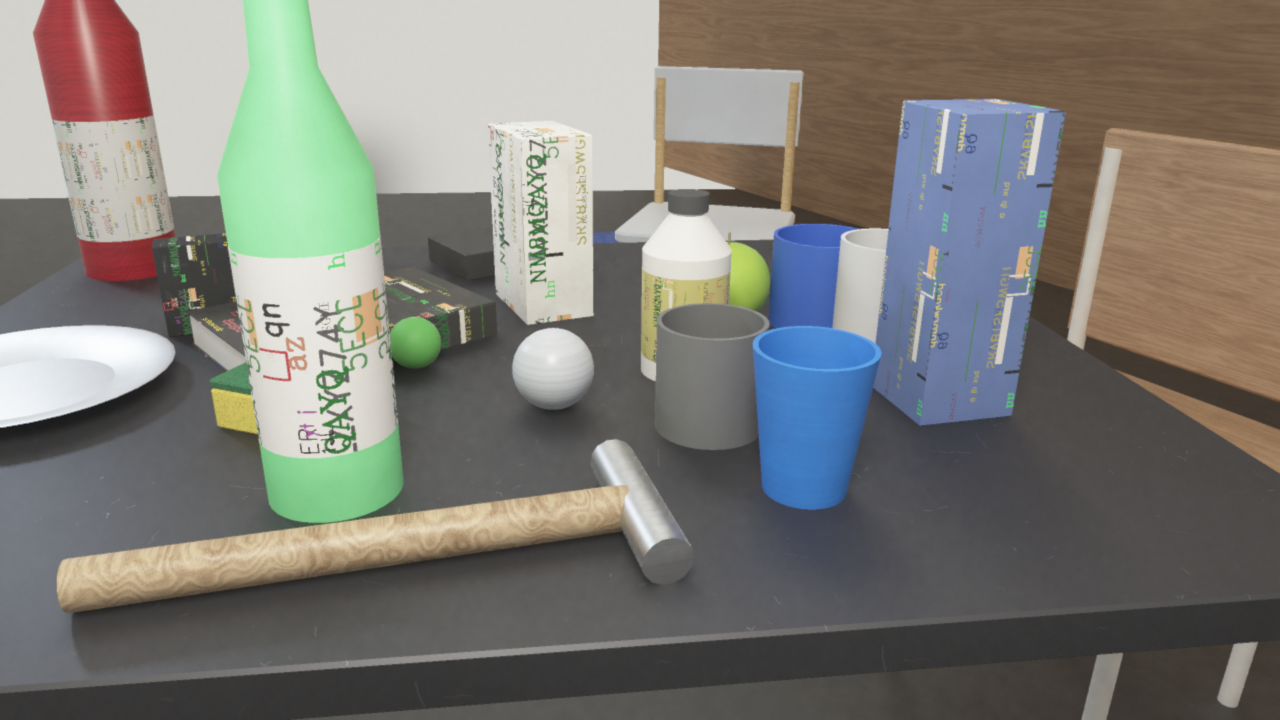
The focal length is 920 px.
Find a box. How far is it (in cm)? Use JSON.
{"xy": [963, 254], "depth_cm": 58.6}
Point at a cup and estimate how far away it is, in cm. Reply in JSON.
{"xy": [811, 410], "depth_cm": 49.3}
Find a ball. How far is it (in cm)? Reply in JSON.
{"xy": [415, 342], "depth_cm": 69.0}
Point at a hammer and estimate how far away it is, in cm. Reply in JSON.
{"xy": [393, 541], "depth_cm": 45.4}
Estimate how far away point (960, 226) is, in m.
0.578
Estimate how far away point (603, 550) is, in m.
0.483
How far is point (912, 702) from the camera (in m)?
1.457
